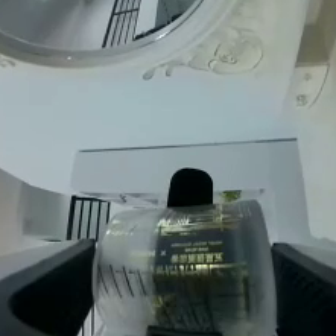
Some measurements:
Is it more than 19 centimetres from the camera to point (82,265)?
no

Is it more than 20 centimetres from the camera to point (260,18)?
yes

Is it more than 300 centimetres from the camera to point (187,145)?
no

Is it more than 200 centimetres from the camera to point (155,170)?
no

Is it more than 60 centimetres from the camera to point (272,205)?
yes

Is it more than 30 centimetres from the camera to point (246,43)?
yes

